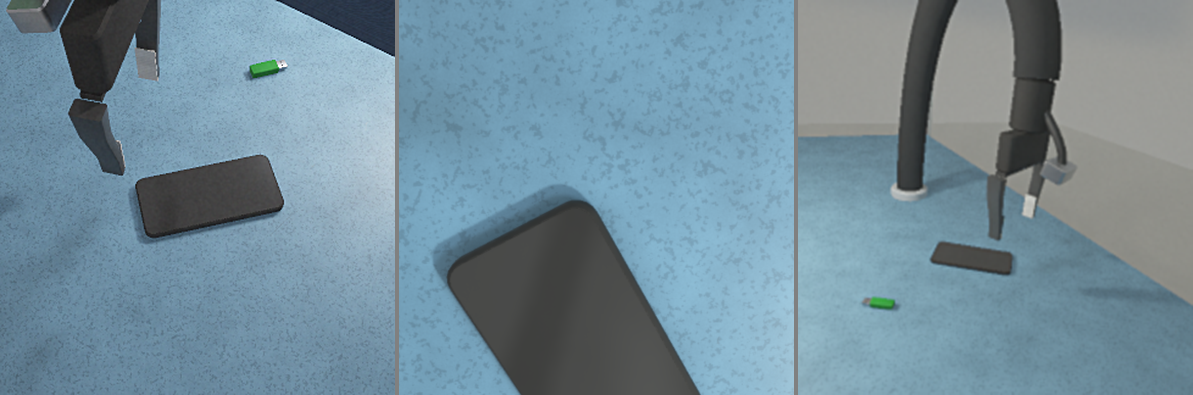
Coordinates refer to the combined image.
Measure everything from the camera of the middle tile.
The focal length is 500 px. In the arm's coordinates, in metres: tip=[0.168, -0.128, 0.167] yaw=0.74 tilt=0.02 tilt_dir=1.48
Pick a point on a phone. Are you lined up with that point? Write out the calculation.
Phone: at (587, 350)
Spot straight below the gripper: (601, 209)
Offset right in the image ≈ -0.007 m
Offset up in the image ≈ -0.063 m
Image right, in the arm's axes = (cos(yaw), sin(yaw)) = (cos(0.74), sin(0.74)) = (0.738, 0.674)
Image up, in the arm's axes = (-sin(yaw), cos(yaw)) = (-0.674, 0.738)
Move = offset right · image right + offset up · image up = -0.007 · (0.738, 0.674) + (-0.063) · (-0.674, 0.738) = (0.037, -0.051) m
Goal = tip + move = (0.168, -0.128) + (0.037, -0.051) = (0.205, -0.179) m
Distance to move = √(0.037² + (-0.051)²) = 0.063 m
Lined up (within 0.02 m)? 0.063 ≥ 0.02, so no
